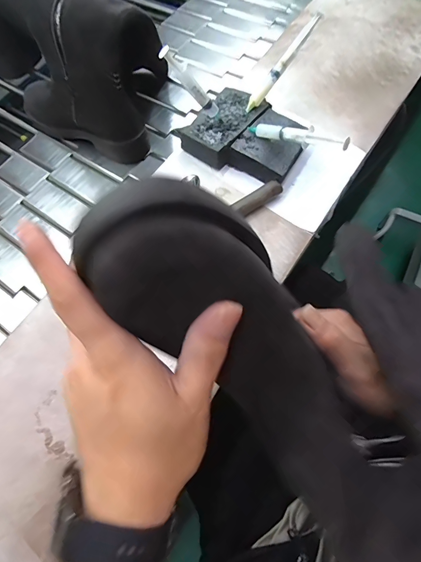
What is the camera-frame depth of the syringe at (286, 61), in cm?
46.9
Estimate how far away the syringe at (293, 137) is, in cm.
43.6
